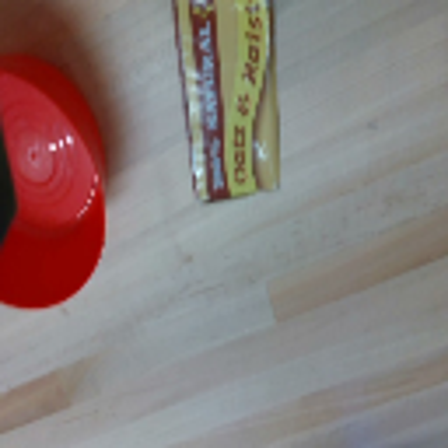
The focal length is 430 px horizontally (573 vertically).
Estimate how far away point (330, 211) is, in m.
0.322
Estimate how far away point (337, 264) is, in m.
0.342
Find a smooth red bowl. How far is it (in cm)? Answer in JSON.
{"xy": [43, 187], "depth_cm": 31.0}
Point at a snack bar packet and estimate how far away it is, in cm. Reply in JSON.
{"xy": [232, 99], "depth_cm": 16.8}
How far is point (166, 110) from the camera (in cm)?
28.9
